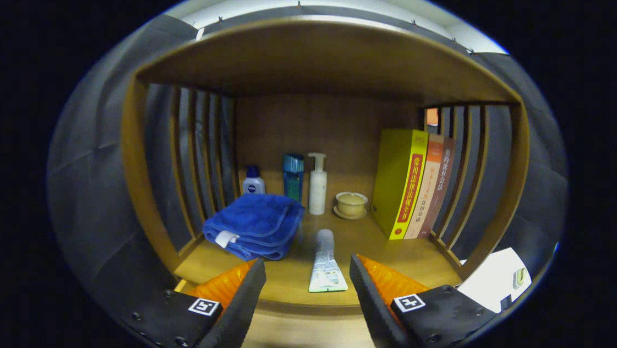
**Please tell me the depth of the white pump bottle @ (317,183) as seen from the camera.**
Approximately 48.5 centimetres.

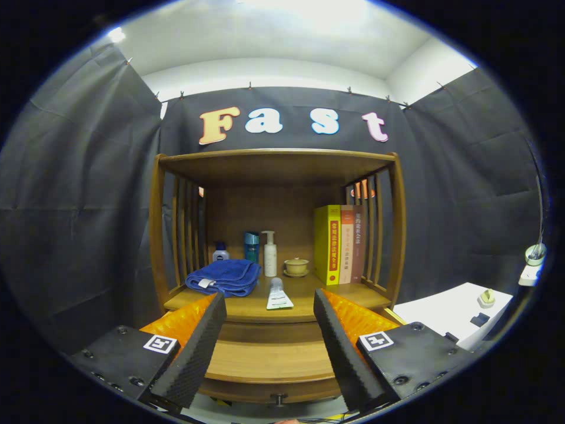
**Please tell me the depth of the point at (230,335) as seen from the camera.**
Approximately 38.6 centimetres.

